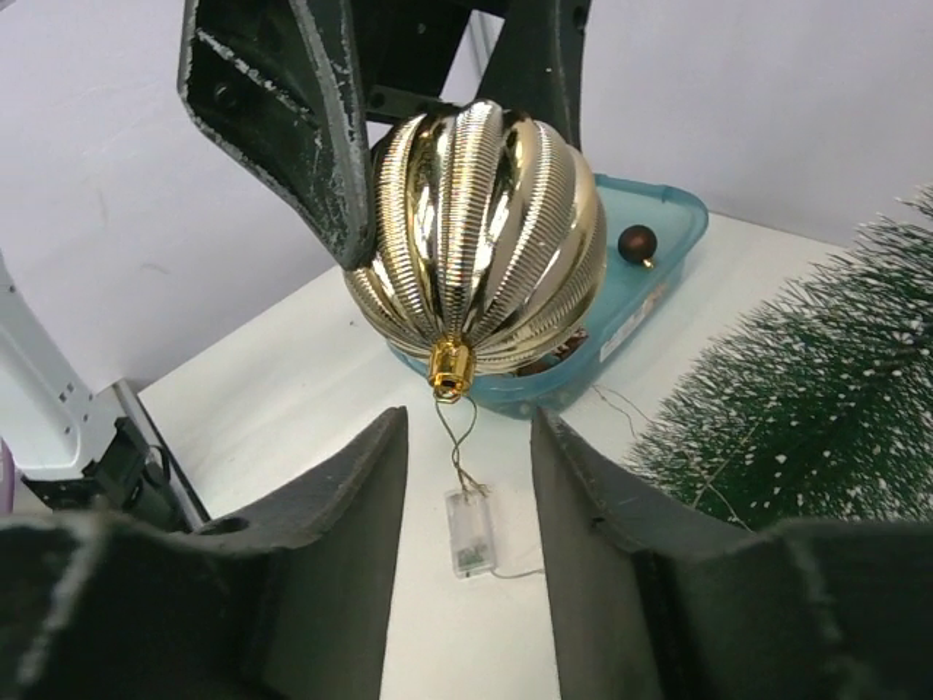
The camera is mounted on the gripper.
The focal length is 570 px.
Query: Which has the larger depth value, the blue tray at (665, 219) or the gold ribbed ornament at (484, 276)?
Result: blue tray
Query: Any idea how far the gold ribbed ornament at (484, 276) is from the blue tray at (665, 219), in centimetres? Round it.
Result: 62
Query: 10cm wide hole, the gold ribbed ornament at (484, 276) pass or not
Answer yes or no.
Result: yes
